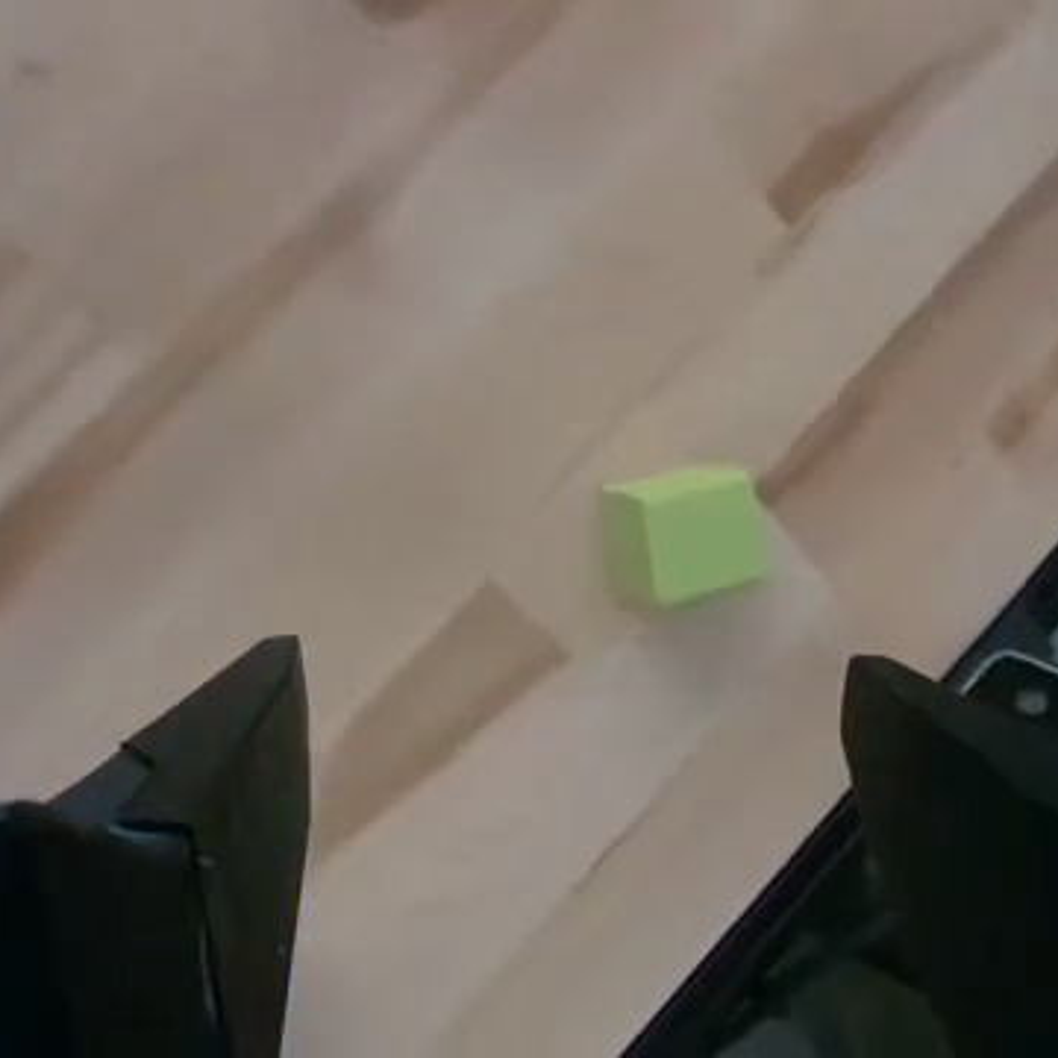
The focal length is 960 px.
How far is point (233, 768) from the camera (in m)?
0.074
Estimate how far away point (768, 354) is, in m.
0.267
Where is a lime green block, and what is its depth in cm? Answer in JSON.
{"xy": [683, 518], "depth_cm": 23.4}
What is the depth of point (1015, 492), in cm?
30.2
